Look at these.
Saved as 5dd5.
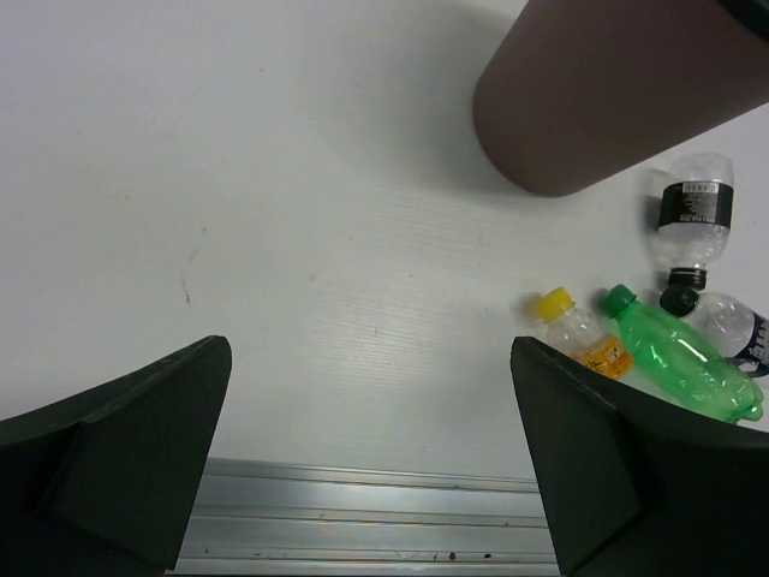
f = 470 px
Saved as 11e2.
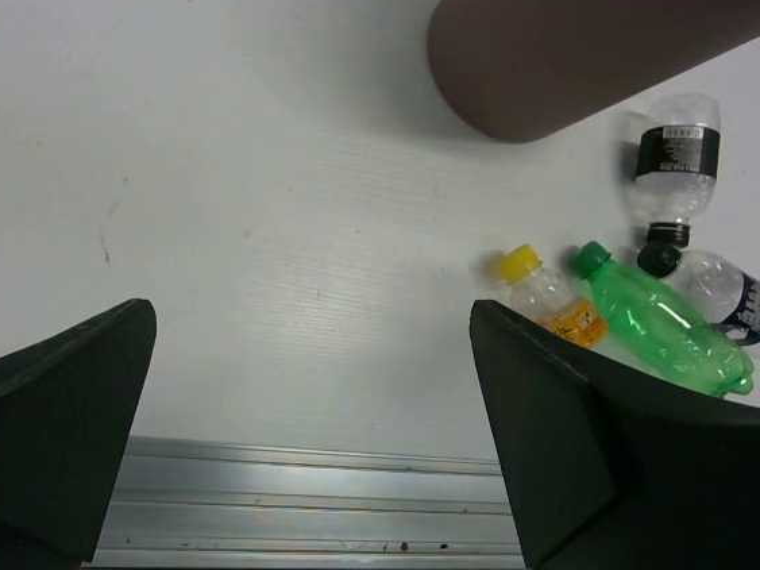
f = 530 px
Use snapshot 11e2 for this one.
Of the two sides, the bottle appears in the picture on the right.
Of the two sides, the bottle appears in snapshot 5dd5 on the right.
